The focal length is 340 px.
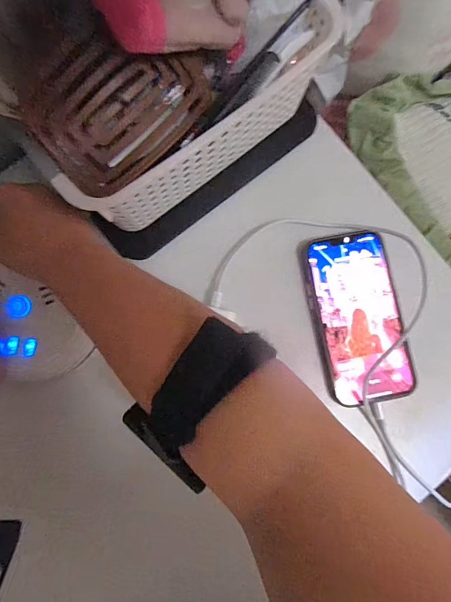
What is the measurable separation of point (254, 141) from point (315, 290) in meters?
0.15

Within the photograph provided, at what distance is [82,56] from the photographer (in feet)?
0.68

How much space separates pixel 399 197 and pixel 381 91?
4.90 inches

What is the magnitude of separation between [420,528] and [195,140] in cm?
25.4

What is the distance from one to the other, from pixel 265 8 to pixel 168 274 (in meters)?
0.23

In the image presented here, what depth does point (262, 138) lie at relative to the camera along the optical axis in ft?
1.09

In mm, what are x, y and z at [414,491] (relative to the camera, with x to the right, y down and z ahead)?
(176, 177, 317)

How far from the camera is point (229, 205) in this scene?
34.6 centimetres

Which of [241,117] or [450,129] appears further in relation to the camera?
[450,129]

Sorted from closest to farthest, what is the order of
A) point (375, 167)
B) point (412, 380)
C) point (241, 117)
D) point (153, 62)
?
point (153, 62) < point (241, 117) < point (412, 380) < point (375, 167)

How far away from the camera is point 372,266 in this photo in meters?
0.33

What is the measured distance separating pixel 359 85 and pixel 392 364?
350 millimetres

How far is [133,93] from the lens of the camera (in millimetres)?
223

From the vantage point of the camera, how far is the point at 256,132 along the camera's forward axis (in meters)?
0.31

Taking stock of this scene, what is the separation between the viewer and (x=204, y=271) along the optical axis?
1.168ft

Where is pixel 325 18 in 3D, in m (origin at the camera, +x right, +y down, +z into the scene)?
(0.075, -0.212, 0.256)

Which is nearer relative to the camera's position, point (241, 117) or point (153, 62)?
point (153, 62)

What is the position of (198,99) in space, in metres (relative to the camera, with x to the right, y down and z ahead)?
(-0.018, -0.139, 0.234)

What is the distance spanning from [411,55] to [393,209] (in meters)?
0.19

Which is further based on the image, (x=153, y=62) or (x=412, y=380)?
(x=412, y=380)

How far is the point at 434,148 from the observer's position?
0.43 metres

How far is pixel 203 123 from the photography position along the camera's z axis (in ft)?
0.78

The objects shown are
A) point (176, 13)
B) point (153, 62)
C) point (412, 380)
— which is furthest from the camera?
point (412, 380)
